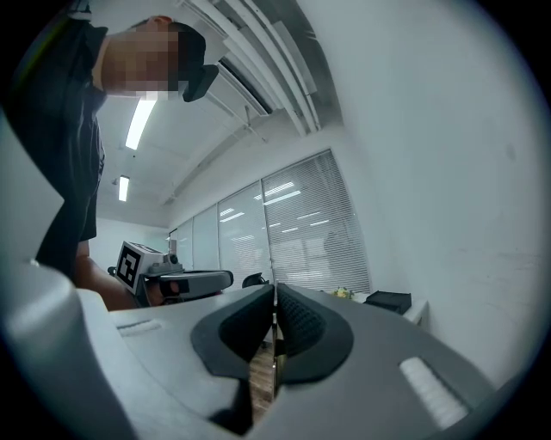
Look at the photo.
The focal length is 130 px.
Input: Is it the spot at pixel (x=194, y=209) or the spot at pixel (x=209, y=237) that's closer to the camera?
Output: The spot at pixel (x=209, y=237).
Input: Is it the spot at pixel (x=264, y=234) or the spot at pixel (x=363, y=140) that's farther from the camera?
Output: The spot at pixel (x=264, y=234).
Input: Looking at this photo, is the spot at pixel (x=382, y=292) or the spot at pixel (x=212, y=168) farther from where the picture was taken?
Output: The spot at pixel (x=212, y=168).
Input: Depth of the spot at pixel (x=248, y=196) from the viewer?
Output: 2.01 metres.
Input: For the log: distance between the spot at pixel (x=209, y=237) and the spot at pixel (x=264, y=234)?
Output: 1.36 metres.
